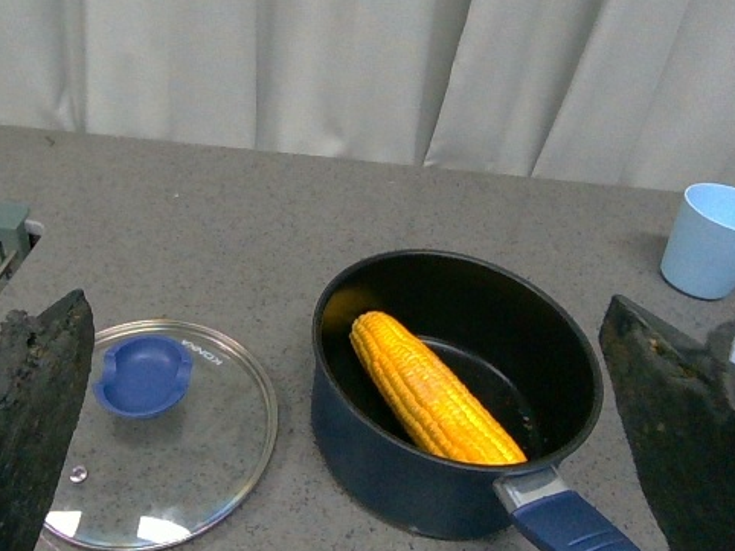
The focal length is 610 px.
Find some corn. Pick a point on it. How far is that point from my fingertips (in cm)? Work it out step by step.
Where the fingertips would meet: at (347, 312), depth ≈ 10.2 cm
Corn: at (441, 414), depth ≈ 34.5 cm
Forward = object depth − fingertip depth = 34.5 − 10.2 = 24.3 cm
Right of the fingertips ≈ 7.8 cm
Down from the fingertips ≈ 10.2 cm
Distance = √(forward² + right² + down²) = √(24.3² + 7.8² + 10.2²) = 27.5 cm
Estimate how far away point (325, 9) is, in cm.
62.1
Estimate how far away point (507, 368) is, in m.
0.431
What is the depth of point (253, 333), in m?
0.472
